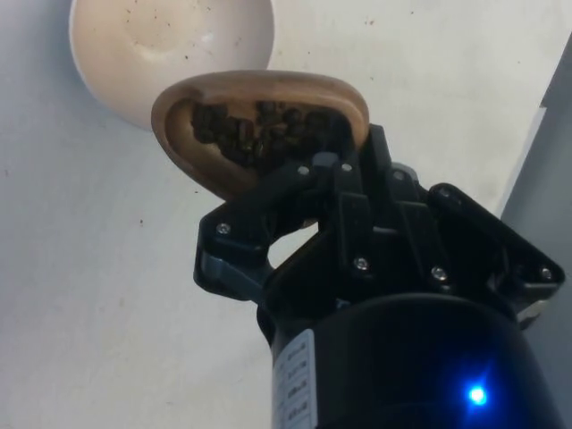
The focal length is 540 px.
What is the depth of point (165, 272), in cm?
48.3
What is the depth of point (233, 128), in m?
0.208
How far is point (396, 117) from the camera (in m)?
0.476
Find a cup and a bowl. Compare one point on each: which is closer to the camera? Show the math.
Cup: pixel (260, 125), depth: about 20.7 cm
Bowl: pixel (171, 49), depth: about 37.0 cm
Comparison: 20.7 < 37.0
Closer: cup
